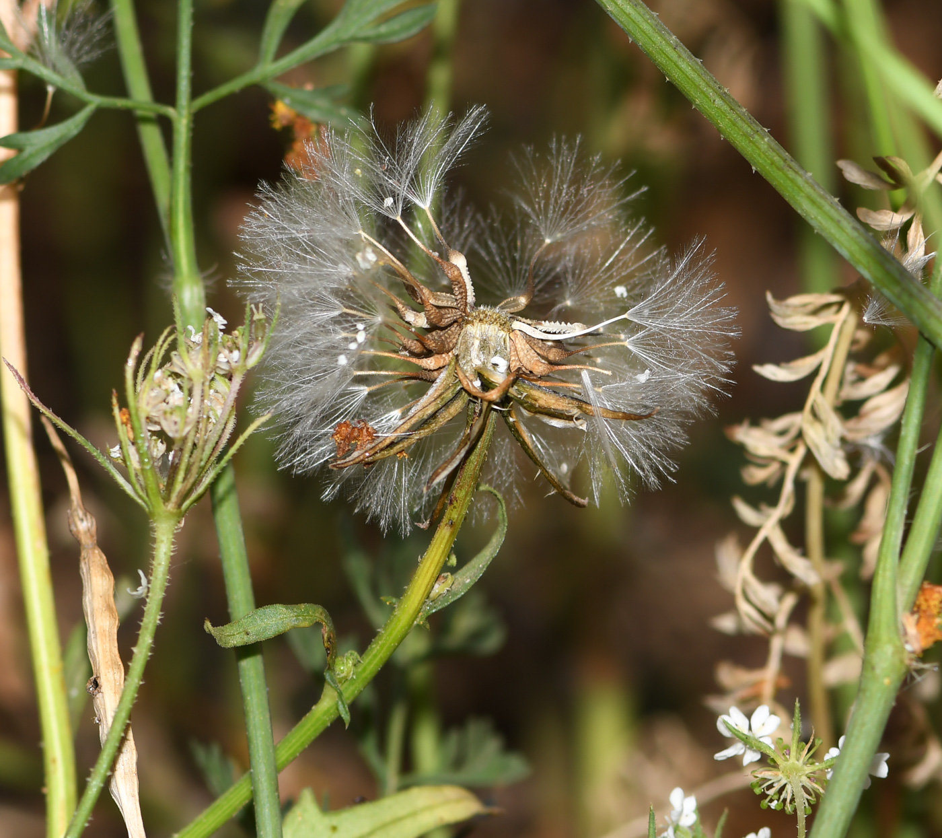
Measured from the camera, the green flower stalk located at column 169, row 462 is 11.3 centimeters away.
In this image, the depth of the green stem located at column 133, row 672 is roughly 10.9 centimeters.
